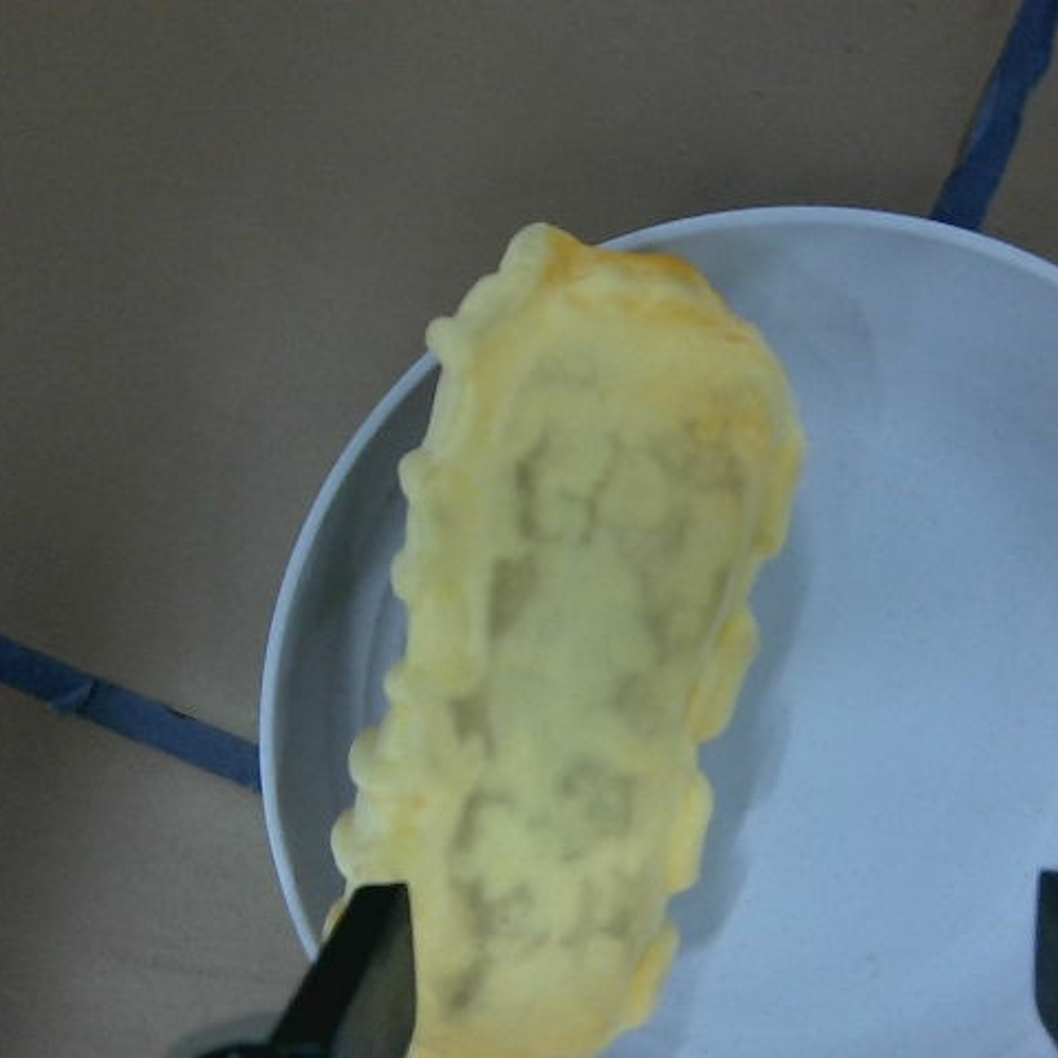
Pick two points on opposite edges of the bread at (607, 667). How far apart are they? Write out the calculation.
Real size: about 5.8 cm
Edges: (409, 626), (737, 695)
Size in the image = sqrt((737 - 409)^2 + (695 - 626)^2) = 335 px
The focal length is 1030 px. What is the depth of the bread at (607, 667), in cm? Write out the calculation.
Distance from the camera = focal length * real size / size in the image = 1030 * 5.8 / 335 = 17.8 cm
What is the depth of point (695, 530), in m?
0.169
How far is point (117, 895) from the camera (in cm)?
23.1
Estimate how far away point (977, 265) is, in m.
0.186
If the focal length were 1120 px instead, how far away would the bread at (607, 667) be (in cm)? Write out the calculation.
Distance from the camera = focal length * real size / size in the image = 1120 * 5.8 / 335 = 19.4 cm
